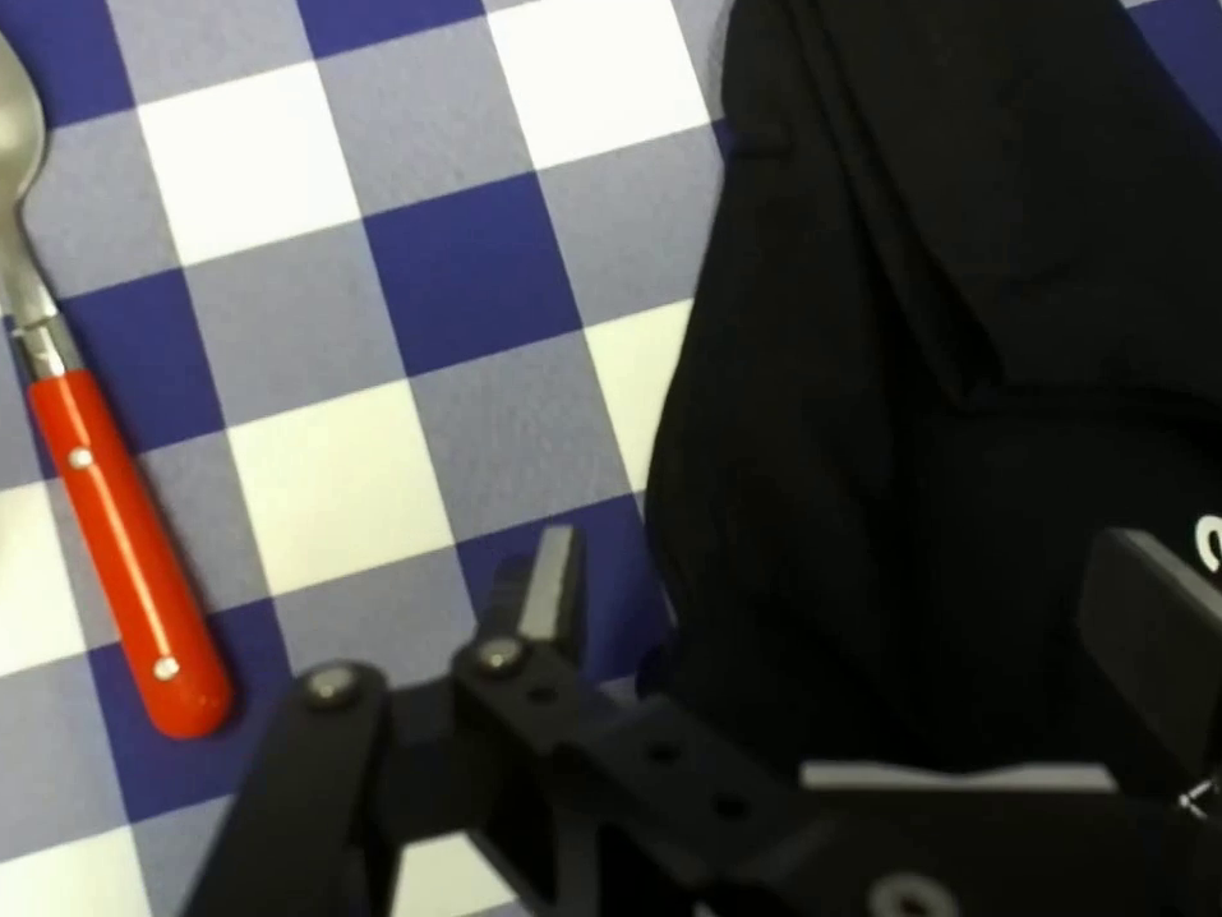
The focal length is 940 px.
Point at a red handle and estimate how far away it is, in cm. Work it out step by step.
Location: (180, 678)
Opposite edges: (58, 377), (204, 734)
Span in the image = √((204 − 58)² + (734 − 377)²) = 386 px
Actual span ≈ 8.4 cm
Distance from the camera = focal length × actual span ÷ span in the image = 940 × 8.4 ÷ 386 = 20.5 cm
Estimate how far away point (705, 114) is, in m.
0.223
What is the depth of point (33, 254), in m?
0.217
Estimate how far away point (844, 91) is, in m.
0.201
